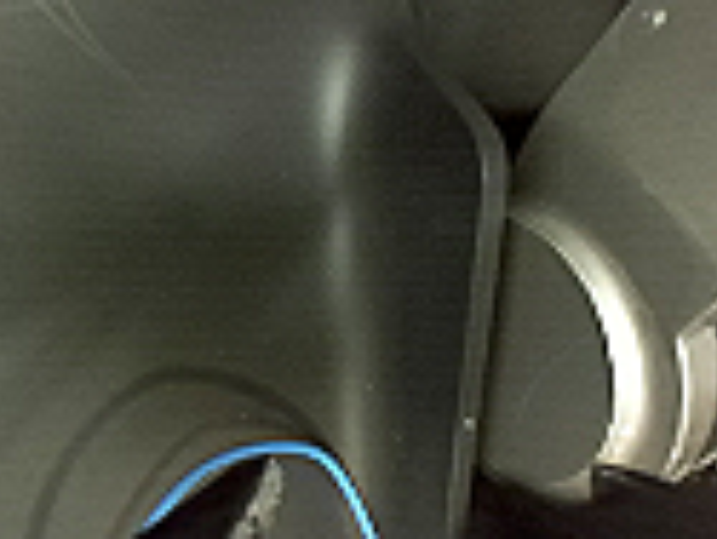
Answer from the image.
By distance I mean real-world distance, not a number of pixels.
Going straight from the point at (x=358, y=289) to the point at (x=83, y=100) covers 11cm.
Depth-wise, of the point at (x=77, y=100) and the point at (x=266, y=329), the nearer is the point at (x=77, y=100).
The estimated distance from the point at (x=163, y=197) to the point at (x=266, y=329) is 6cm.
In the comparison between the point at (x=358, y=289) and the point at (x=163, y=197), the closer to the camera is the point at (x=163, y=197).
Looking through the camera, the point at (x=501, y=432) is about 19cm away.
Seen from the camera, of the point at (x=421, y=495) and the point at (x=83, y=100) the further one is the point at (x=421, y=495).
